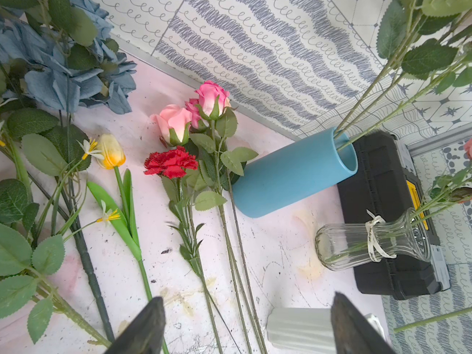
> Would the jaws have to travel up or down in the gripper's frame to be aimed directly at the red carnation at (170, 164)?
Down
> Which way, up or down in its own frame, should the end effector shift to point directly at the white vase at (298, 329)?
Down
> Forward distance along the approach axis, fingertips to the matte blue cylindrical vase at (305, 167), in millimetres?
258 mm
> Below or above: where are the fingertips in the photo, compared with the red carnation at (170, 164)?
Below
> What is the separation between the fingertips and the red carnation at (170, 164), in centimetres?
26.8 cm
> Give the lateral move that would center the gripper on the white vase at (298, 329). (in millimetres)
Right by 78 mm
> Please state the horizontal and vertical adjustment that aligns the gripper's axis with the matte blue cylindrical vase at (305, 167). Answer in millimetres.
Right by 83 mm, down by 68 mm
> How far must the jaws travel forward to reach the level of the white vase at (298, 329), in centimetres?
17.2 cm
